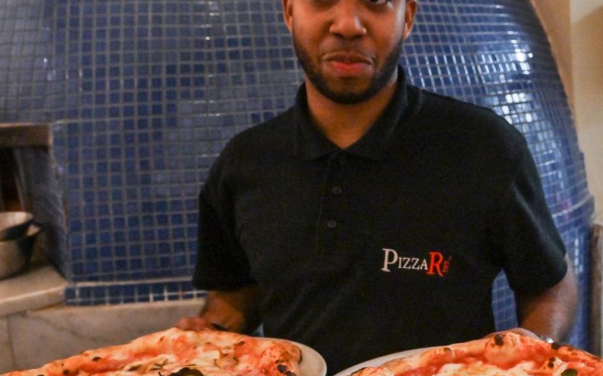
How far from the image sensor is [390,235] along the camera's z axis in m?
1.59

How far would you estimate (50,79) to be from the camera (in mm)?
2404

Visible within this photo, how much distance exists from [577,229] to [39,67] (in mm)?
2143

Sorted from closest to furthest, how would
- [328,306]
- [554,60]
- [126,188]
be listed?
[328,306], [126,188], [554,60]

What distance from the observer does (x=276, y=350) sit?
58.9 inches

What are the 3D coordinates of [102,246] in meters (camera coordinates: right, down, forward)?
(-0.65, 0.19, 2.35)

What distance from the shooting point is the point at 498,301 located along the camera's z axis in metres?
2.48

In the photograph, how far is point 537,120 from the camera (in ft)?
8.96

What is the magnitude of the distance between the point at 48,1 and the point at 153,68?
1.48ft

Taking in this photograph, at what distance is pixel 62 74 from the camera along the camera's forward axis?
7.87 feet

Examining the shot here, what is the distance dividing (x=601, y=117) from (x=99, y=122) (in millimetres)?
2157

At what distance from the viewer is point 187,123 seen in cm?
235

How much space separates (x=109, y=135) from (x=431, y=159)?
1.19 meters

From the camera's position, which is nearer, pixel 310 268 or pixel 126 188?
pixel 310 268

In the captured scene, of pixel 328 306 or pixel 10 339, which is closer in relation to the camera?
pixel 328 306

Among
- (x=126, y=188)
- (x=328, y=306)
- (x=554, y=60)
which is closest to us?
(x=328, y=306)

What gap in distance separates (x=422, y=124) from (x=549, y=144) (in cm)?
129

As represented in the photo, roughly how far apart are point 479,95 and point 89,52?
54.8 inches

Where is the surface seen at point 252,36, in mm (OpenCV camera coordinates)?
(-167, -515, 2412)

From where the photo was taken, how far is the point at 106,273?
2363mm

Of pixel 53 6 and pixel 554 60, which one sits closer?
pixel 53 6

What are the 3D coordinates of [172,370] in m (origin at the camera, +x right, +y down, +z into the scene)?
(-0.29, 0.41, 1.59)

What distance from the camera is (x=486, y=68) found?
2.67 metres
